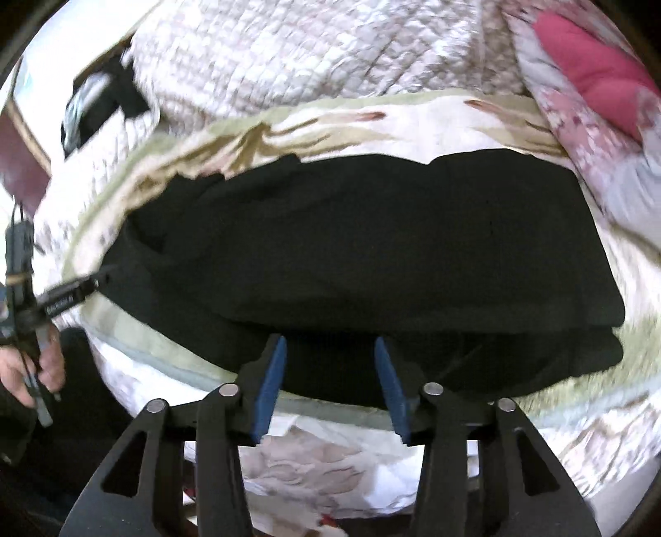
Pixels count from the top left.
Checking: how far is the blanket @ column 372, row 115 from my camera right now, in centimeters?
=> 31.5 cm
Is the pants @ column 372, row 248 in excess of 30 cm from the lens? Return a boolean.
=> false
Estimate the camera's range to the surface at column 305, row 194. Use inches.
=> 8.7 in
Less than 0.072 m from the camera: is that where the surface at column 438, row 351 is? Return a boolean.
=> false
